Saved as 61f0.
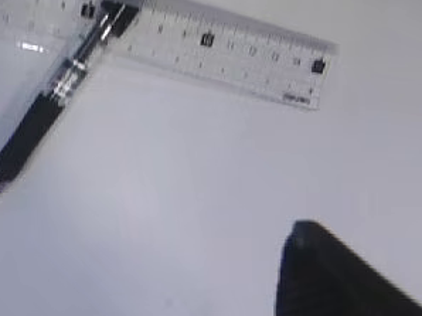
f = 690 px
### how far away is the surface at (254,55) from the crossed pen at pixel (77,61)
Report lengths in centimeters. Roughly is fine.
7 cm

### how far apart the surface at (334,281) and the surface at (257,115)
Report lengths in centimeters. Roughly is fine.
20 cm

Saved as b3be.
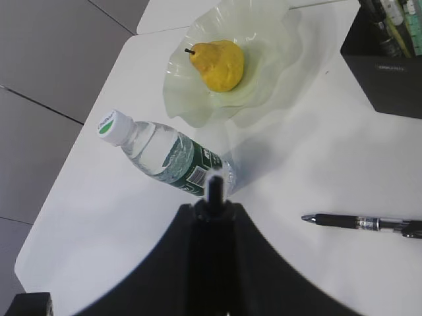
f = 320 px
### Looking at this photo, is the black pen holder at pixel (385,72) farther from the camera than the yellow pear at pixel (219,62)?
No

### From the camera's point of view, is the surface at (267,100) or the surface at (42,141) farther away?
The surface at (42,141)

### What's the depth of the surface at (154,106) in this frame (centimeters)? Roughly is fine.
62 cm

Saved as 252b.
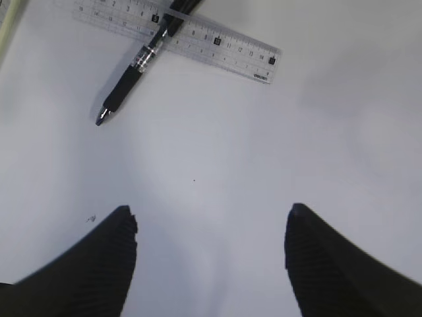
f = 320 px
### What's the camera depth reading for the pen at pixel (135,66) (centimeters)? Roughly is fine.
25 cm

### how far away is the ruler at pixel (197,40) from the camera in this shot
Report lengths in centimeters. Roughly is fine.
26 cm

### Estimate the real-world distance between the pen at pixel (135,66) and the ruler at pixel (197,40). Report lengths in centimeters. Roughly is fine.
5 cm

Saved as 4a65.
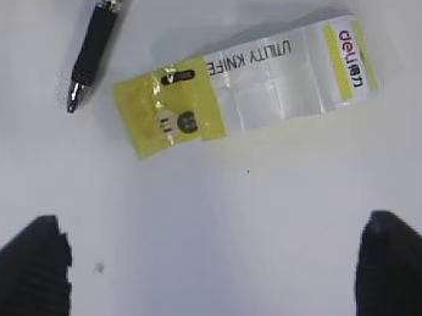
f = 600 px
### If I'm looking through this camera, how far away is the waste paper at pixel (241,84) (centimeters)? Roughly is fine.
27 cm

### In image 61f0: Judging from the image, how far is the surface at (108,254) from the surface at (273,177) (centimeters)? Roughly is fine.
8 cm

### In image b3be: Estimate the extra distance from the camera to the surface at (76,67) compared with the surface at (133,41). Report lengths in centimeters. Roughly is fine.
40 cm

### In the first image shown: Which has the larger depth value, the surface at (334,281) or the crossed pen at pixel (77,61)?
The crossed pen at pixel (77,61)

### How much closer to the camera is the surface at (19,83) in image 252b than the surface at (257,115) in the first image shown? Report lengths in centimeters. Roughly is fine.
5 cm

